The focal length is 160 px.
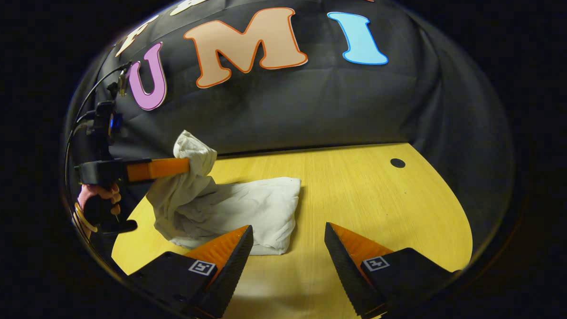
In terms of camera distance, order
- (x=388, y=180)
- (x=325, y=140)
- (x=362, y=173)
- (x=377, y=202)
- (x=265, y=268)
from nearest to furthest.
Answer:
(x=265, y=268) → (x=377, y=202) → (x=388, y=180) → (x=362, y=173) → (x=325, y=140)

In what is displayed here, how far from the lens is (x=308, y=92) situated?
428 millimetres

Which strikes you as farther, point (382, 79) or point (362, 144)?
point (362, 144)

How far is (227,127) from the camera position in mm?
506

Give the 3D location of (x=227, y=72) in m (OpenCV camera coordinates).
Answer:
(-0.174, -0.310, 0.379)

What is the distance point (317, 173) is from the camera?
17.79 inches

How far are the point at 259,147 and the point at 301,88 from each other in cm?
28.1

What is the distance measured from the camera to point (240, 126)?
505 millimetres

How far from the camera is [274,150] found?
23.22 inches

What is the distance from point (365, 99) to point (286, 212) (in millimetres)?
451

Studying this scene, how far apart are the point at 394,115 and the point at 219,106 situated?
617mm

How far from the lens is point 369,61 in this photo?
0.339 m

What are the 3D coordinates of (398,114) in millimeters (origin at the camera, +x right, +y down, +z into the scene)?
(418, -192, 420)

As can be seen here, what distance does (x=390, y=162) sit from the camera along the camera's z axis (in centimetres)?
42.1

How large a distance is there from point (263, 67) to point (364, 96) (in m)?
0.333

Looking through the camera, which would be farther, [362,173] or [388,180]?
[362,173]

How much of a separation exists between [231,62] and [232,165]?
1.397 feet

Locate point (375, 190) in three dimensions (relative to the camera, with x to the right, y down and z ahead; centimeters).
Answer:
(24.4, 9.1, 34.3)

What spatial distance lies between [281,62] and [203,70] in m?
0.254

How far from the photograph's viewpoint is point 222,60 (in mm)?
352

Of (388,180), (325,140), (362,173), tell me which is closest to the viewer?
(388,180)

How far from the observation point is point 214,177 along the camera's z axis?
1.717 feet

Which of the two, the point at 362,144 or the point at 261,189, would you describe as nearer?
the point at 261,189
